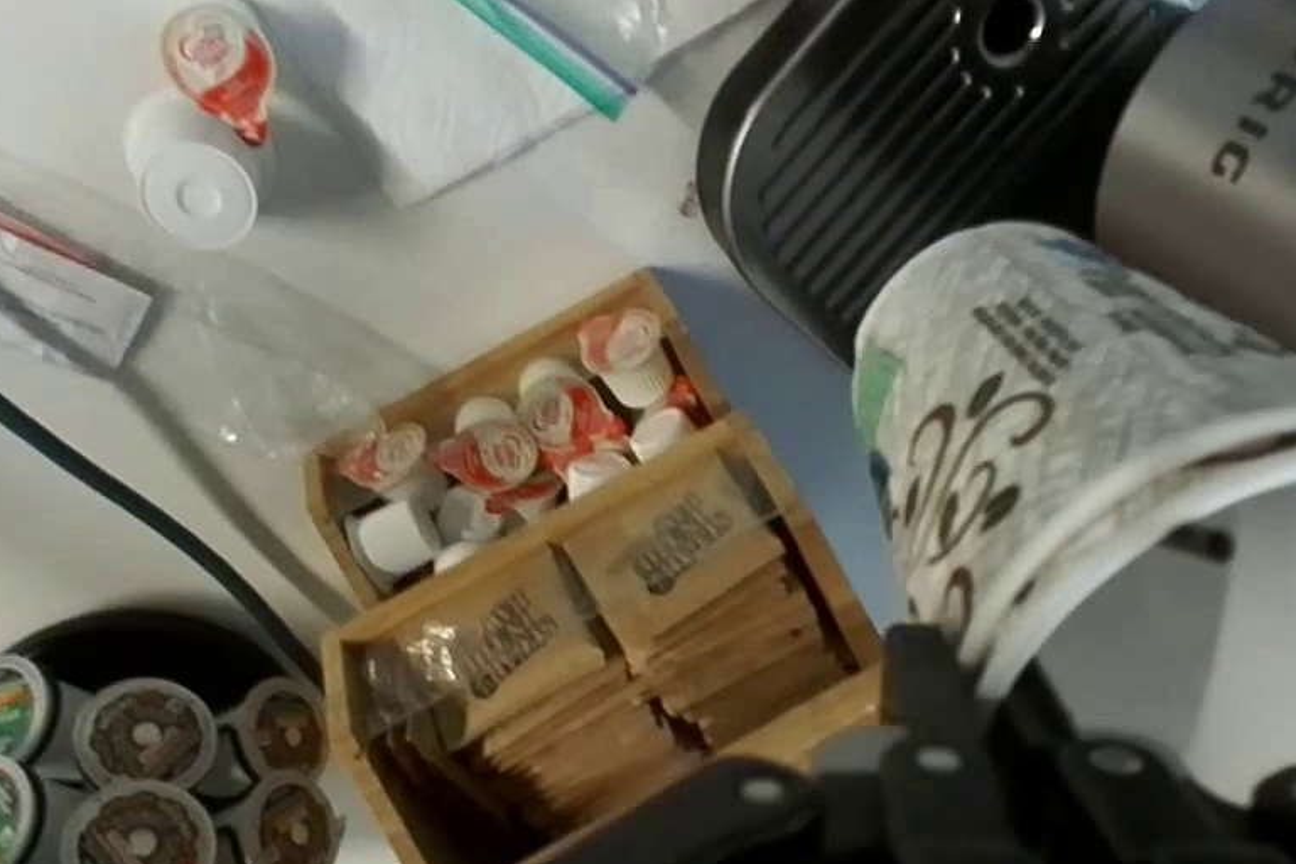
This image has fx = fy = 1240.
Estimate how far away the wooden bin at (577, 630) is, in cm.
38.8
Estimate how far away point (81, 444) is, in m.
0.497
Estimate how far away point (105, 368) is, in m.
0.478
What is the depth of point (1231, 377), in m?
0.174
